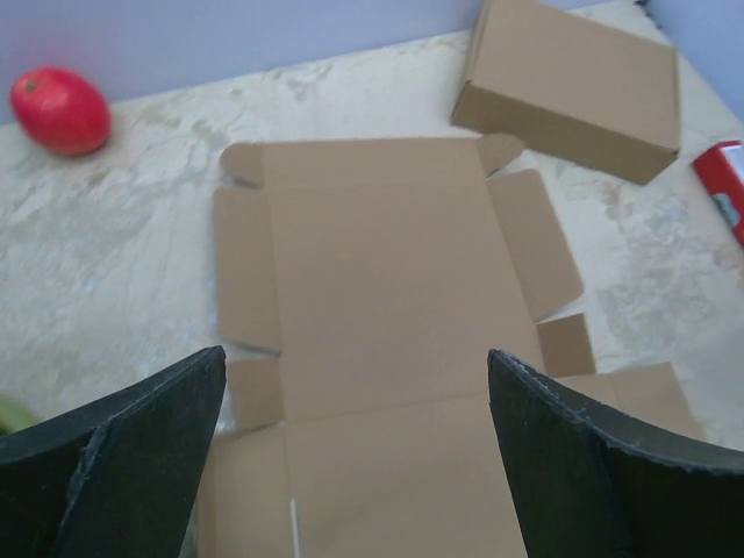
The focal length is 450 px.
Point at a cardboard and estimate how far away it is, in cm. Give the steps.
Pixel: (587, 90)
Edges: (468, 53), (679, 121)
Size in the image = √((679 - 468)² + (121 - 53)²) = 222 px
Physical size ≈ 26.5 cm
Depth = focal length × physical size / size in the image = 450 × 26.5 / 222 = 53.7 cm
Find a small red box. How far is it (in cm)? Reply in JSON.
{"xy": [719, 167], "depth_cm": 56.2}
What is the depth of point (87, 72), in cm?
45.5
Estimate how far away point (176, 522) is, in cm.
11.1
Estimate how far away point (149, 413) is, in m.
0.097
